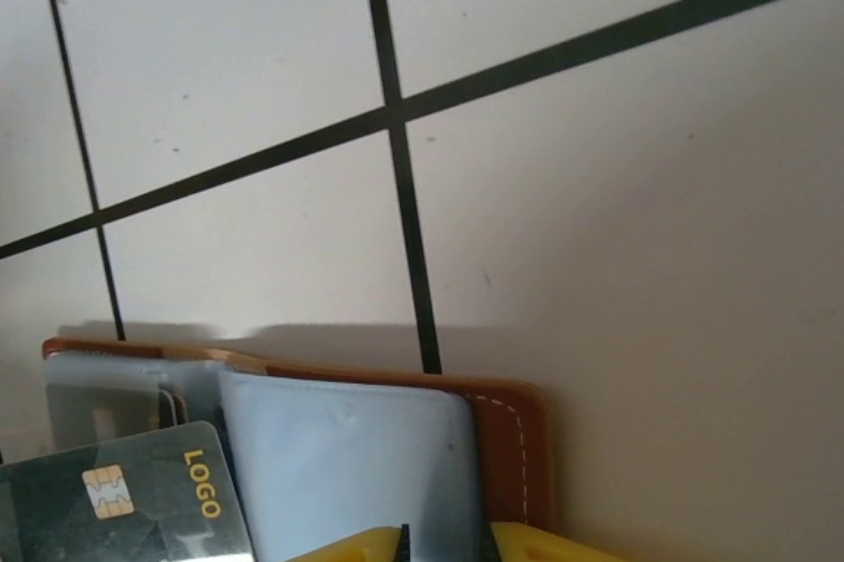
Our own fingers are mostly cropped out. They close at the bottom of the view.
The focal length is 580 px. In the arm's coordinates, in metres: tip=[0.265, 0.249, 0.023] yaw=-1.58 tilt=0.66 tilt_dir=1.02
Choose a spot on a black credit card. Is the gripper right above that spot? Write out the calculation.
Black credit card: at (112, 530)
Where the gripper would land: (463, 543)
Offset right in the image ≈ -0.075 m
Offset up in the image ≈ -0.009 m (measured in the arm's xy plane; from this camera angle, the point appears above the landing spot)
Image right, in the arm's axes = (cos(yaw), sin(yaw)) = (cos(-1.58), sin(-1.58)) = (-0.009, -1.000)
Image up, in the arm's axes = (-sin(yaw), cos(yaw)) = (1.000, -0.009)
Move = offset right · image right + offset up · image up = -0.075 · (-0.009, -1.000) + (-0.009) · (1.000, -0.009) = (-0.008, 0.075) m
Target = tip + move = (0.265, 0.249) + (-0.008, 0.075) = (0.257, 0.324) m
Distance to move = √((-0.008)² + 0.075²) = 0.075 m
Lined up (within 0.02 m)? 0.075 ≥ 0.02, so no
